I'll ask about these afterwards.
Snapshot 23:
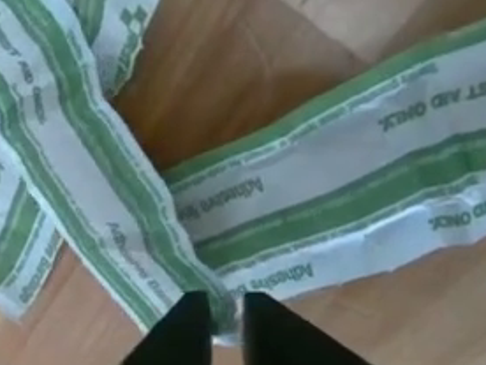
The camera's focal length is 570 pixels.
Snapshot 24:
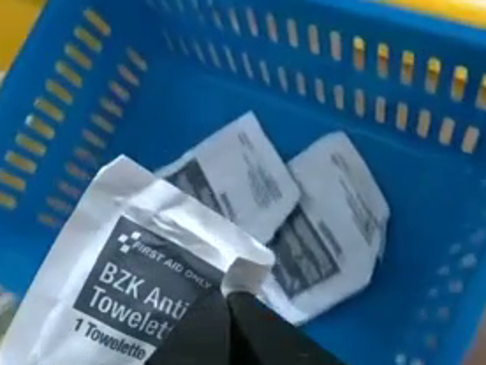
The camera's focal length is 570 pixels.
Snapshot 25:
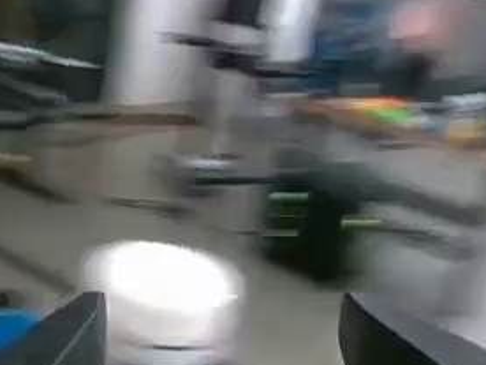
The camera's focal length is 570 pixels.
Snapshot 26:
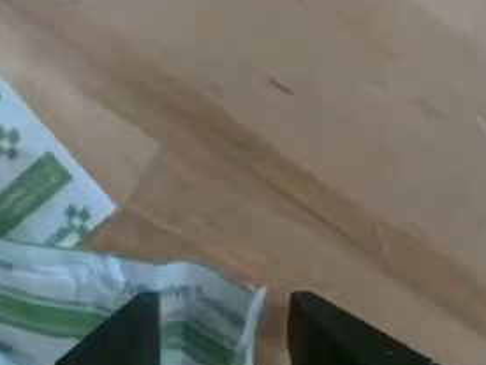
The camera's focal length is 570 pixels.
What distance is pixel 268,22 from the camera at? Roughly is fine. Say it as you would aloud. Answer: One hundred four millimetres.
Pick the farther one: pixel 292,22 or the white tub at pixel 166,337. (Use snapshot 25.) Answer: Pixel 292,22.
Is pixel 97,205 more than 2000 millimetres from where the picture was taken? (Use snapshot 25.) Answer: Yes.
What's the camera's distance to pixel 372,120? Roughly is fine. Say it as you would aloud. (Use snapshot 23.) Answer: One hundred millimetres.
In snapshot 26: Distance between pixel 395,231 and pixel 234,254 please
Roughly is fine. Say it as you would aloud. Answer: Thirty millimetres.
